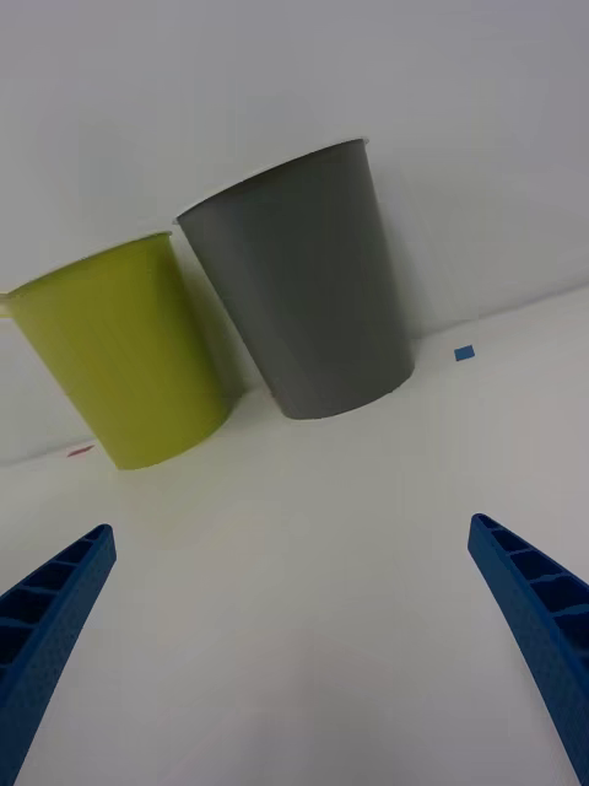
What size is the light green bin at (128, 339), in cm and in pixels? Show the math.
Real span: about 22.9 cm
Edge pixels: (84, 259), (159, 461)
Apparent span = sqrt((159 - 84)^2 + (461 - 259)^2) = 215 px
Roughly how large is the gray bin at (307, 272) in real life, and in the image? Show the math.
Real span: about 22.6 cm
Edge pixels: (267, 171), (360, 405)
Apparent span = sqrt((360 - 267)^2 + (405 - 171)^2) = 252 px
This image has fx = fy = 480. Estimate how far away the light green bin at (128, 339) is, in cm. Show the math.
Distance = focal length * real span / apparent span = 480 * 22.9 / 215 = 51.1 cm
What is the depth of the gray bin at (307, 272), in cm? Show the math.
Distance = focal length * real span / apparent span = 480 * 22.6 / 252 = 43.0 cm
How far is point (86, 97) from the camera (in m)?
0.554
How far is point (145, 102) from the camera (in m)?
0.546
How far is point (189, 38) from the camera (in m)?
0.513
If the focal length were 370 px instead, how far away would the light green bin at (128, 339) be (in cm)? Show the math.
Distance = focal length * real span / apparent span = 370 * 22.9 / 215 = 39.4 cm
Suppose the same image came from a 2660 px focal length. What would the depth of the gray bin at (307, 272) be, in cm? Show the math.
Distance = focal length * real span / apparent span = 2660 * 22.6 / 252 = 238.6 cm
